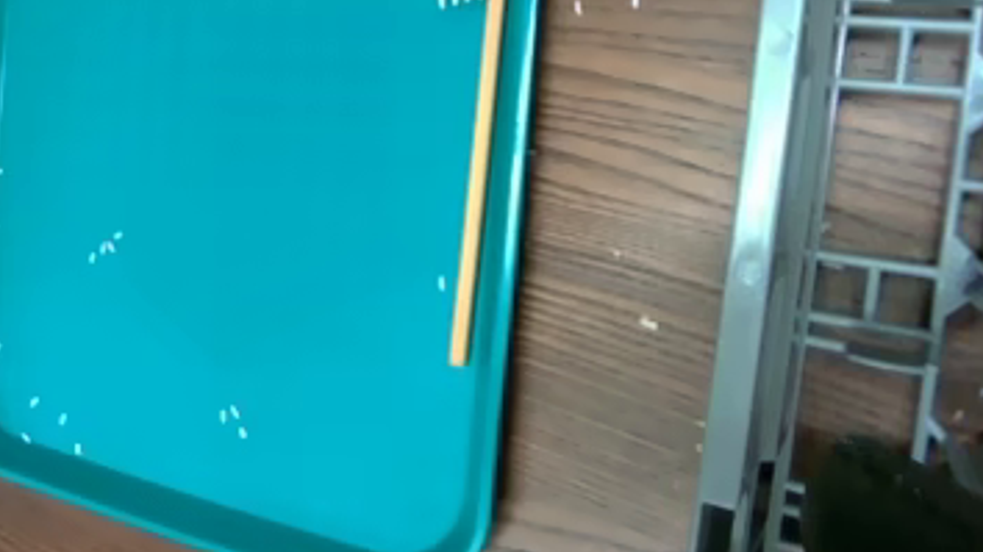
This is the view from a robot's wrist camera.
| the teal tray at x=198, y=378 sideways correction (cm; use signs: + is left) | 8.3 |
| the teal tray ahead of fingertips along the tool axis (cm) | 24.5 |
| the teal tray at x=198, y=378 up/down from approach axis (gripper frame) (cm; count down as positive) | 18.3 |
